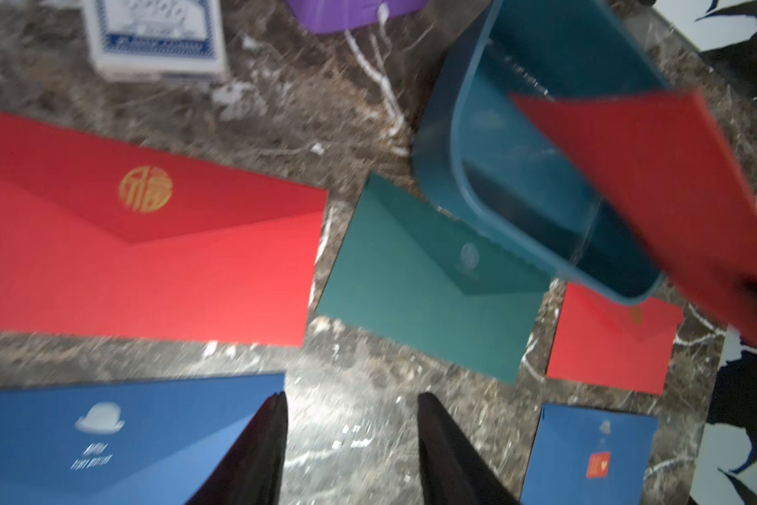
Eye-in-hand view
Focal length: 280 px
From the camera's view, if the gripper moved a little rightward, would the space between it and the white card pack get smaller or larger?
larger

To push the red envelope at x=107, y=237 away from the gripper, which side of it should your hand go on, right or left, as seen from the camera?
right

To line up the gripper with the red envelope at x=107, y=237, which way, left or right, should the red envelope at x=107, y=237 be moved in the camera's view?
right

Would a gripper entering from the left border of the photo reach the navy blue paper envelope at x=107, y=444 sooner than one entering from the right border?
yes

